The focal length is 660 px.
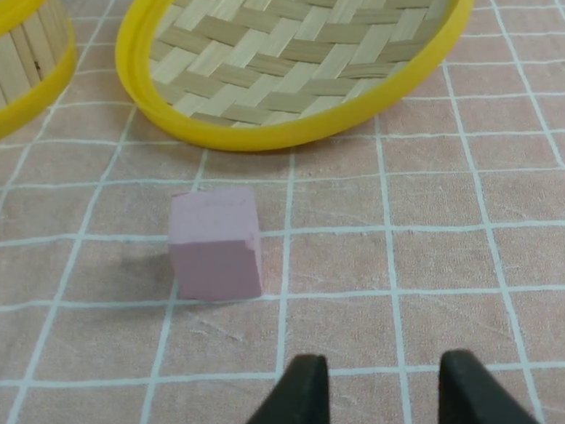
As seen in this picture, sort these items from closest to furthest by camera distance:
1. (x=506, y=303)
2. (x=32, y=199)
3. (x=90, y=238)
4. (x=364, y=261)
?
(x=506, y=303)
(x=364, y=261)
(x=90, y=238)
(x=32, y=199)

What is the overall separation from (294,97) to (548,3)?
9.39 inches

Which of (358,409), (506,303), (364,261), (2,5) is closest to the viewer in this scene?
(358,409)

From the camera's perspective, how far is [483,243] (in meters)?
0.30

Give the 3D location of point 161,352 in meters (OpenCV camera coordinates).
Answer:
(-0.048, 0.057, 0.272)

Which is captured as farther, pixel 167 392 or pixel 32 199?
pixel 32 199

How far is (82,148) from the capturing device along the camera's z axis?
0.39 metres

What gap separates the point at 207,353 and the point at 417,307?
8.9cm

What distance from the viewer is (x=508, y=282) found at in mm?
281

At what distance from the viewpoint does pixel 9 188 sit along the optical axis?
1.189 feet

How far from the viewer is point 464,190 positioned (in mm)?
330

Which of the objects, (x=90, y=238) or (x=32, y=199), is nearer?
(x=90, y=238)

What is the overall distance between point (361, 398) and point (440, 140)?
17.2 centimetres

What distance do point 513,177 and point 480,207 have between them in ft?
0.10

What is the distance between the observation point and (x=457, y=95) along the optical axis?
0.40 m

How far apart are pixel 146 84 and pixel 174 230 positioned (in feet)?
0.56

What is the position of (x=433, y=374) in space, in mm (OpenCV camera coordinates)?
(58, 63, 250)

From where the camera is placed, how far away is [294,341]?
0.27 metres

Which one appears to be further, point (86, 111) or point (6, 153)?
point (86, 111)

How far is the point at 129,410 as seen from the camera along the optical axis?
0.25 m

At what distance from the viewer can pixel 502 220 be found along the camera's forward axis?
12.22 inches

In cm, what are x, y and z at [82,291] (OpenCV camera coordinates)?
(-8.7, 3.5, 30.2)

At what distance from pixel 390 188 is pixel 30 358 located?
0.18m
